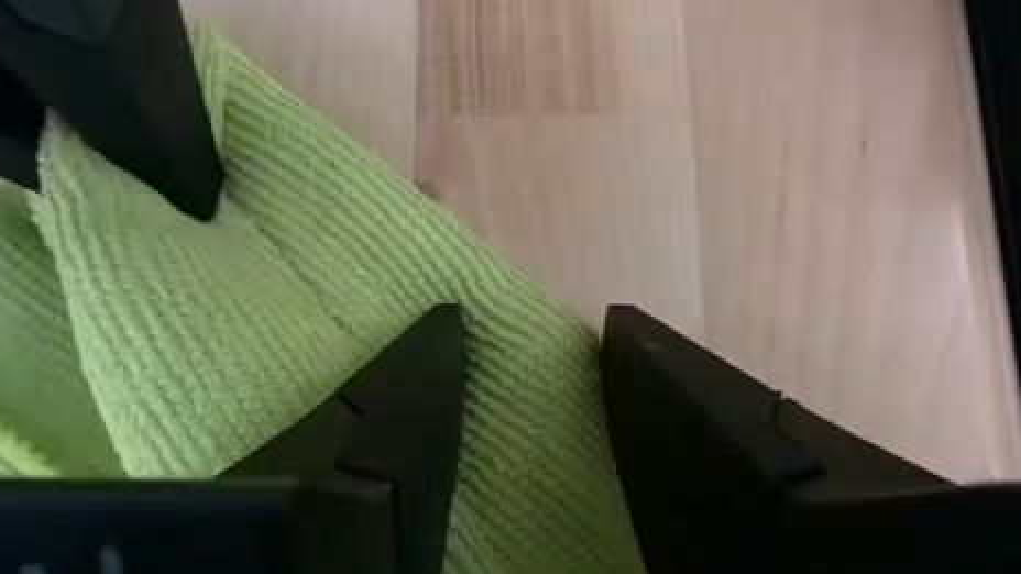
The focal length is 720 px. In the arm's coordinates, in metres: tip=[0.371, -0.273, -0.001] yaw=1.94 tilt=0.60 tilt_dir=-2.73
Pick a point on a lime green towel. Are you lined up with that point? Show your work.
Lime green towel: at (108, 337)
Spot straight below the gripper: (529, 350)
Offset right in the picture: about -0.055 m
Offset up in the picture: about 0.000 m
Picture right, in the arm's axes = (cos(yaw), sin(yaw)) = (cos(1.94), sin(1.94)) = (-0.361, 0.933)
Picture up, in the arm's axes = (-sin(yaw), cos(yaw)) = (-0.933, -0.361)
Move = offset right * picture right + offset up * picture up = -0.055 * (-0.361, 0.933) + 0.000 * (-0.933, -0.361) = (0.020, -0.051) m
Target = tip + move = (0.371, -0.273) + (0.020, -0.051) = (0.391, -0.324) m
Length of the move = sqrt(0.020^2 + (-0.051)^2) = 0.055 m
Lined up (within 0.02 m)? 0.055 >= 0.02, so no
